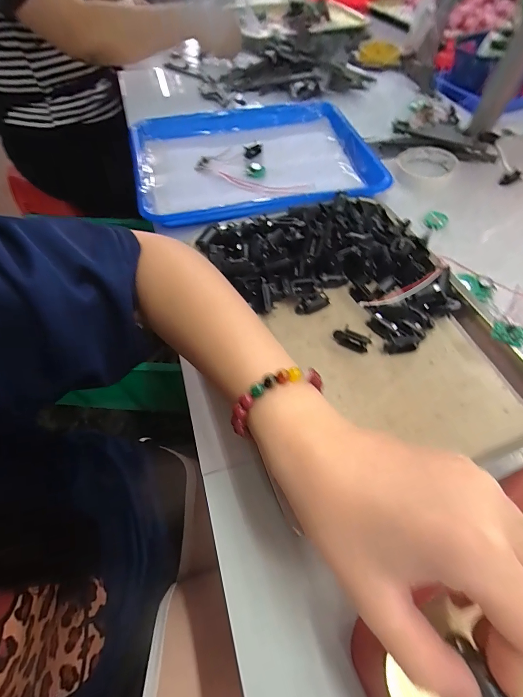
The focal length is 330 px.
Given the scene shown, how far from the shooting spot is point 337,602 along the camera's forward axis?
0.225m

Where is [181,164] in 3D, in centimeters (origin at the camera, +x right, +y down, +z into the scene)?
(-11.3, -25.9, 47.0)

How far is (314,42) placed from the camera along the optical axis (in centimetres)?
62.5

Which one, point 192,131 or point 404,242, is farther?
point 192,131

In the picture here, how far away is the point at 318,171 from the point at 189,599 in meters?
0.590

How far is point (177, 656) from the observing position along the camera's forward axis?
0.368 meters

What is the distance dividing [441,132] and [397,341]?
0.392 m

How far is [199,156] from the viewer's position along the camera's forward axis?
0.473 metres

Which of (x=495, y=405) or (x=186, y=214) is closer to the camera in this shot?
(x=495, y=405)

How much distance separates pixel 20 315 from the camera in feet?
0.601

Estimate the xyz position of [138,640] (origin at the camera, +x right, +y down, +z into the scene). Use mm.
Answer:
(-122, 290, 332)

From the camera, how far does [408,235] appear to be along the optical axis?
1.224ft

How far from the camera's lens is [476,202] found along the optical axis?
1.460 feet

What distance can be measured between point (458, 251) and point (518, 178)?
0.193 m

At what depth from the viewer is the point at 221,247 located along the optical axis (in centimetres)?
35.3

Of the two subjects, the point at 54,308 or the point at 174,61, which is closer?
the point at 54,308

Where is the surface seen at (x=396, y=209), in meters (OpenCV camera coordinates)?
(0.173, -0.179, 0.429)

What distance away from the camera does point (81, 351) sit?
0.712 ft

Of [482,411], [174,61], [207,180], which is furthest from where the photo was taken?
[174,61]

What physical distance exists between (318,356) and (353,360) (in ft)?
0.111

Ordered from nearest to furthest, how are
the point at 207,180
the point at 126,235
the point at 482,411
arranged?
the point at 126,235 → the point at 482,411 → the point at 207,180

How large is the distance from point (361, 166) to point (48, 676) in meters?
0.629

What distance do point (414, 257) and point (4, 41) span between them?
768 mm
